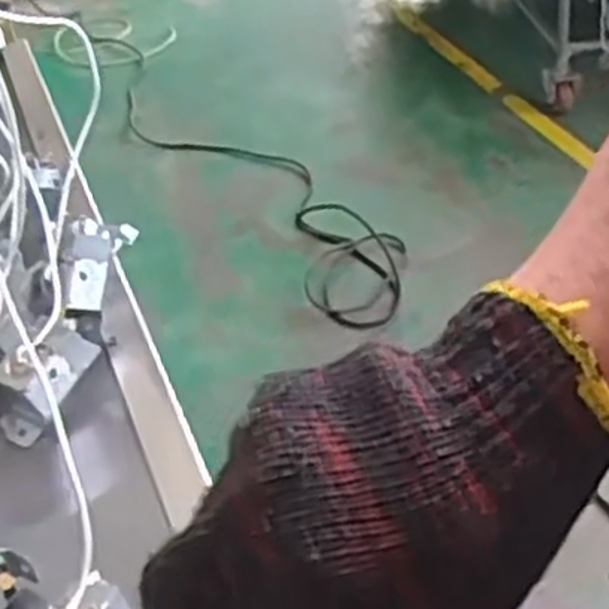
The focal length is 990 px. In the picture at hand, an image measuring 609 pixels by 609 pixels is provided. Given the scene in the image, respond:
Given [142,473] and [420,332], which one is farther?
[420,332]

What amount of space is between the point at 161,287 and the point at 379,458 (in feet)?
5.156

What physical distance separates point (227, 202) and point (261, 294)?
0.264m

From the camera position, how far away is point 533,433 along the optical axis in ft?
0.870

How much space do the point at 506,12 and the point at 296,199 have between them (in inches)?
34.70

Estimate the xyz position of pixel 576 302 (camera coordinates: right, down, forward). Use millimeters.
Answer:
(79, -1, 284)

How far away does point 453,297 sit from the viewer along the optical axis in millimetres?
1708

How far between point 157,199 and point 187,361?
0.398 meters

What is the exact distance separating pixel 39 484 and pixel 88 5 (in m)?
2.433

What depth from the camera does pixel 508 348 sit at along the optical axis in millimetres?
281

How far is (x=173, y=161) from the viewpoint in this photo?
213.4 cm

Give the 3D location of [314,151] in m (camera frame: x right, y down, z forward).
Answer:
(0.021, -0.323, 2.081)

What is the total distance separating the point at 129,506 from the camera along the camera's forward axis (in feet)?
1.646

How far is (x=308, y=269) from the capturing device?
182.4 centimetres

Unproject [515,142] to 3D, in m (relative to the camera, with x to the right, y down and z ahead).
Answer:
(0.436, -0.334, 2.015)

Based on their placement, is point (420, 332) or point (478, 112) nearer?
point (420, 332)

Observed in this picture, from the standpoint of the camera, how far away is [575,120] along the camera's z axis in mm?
1984

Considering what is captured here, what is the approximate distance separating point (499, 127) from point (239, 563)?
1.906 metres

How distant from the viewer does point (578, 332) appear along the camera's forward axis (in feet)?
0.917

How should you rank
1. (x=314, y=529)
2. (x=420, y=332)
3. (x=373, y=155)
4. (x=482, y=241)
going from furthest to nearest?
(x=373, y=155) > (x=482, y=241) > (x=420, y=332) > (x=314, y=529)

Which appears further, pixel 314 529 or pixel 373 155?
pixel 373 155

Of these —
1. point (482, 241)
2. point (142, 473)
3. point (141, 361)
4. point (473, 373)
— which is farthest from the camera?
point (482, 241)

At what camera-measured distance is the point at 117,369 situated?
587 mm
